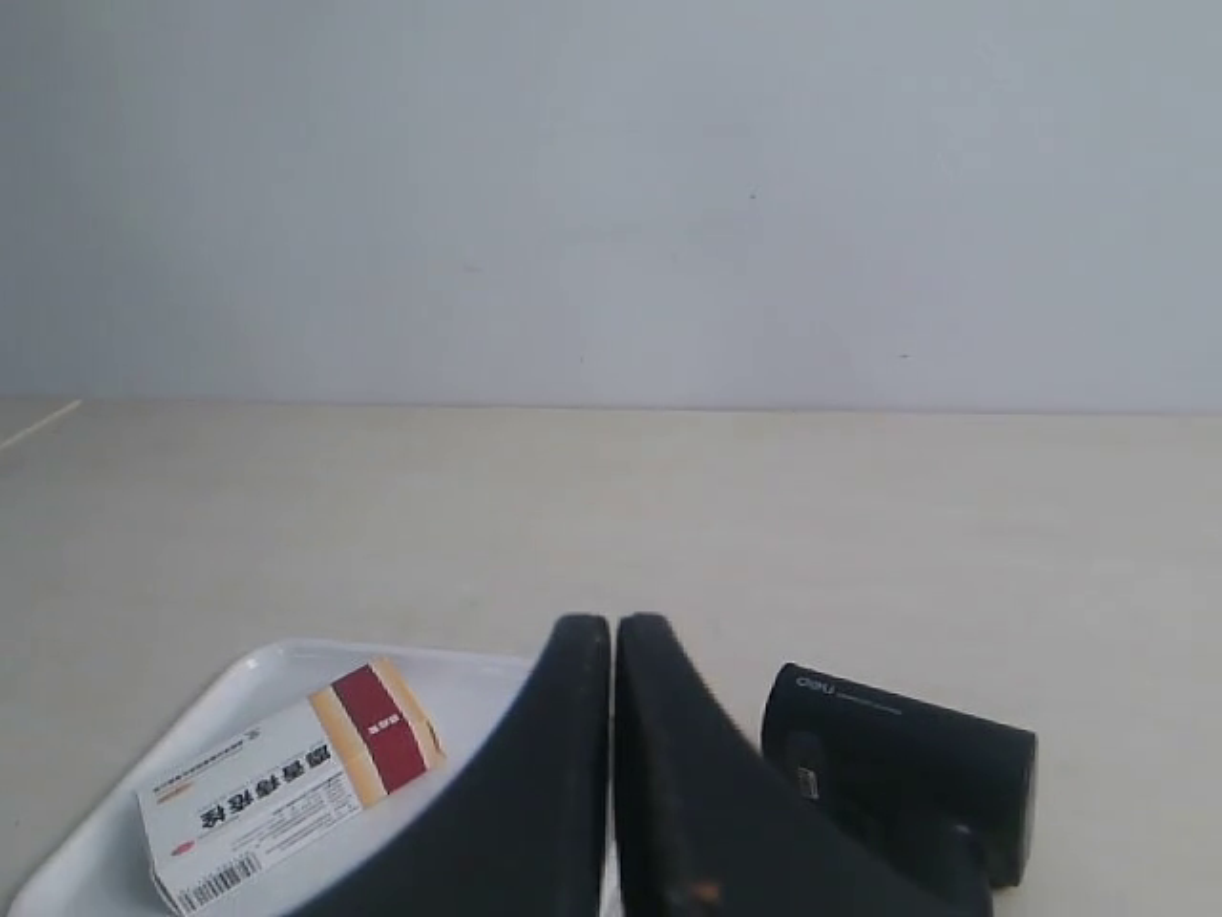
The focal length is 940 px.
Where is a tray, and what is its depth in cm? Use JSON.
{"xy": [96, 877], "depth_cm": 42.4}
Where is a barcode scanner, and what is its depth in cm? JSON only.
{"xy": [930, 784], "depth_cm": 31.6}
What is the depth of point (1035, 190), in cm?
52.4
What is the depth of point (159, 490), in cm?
74.8
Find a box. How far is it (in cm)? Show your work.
Pixel: (239, 807)
Endpoints: (247, 730), (314, 839)
Size in pixels = √((314 − 247)² + (839 − 730)²) = 128 px
Physical size ≈ 5.9 cm
Distance from the camera = focal length × physical size ÷ size in pixels = 940 × 5.9 ÷ 128 = 43.3 cm
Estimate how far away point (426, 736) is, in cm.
43.6
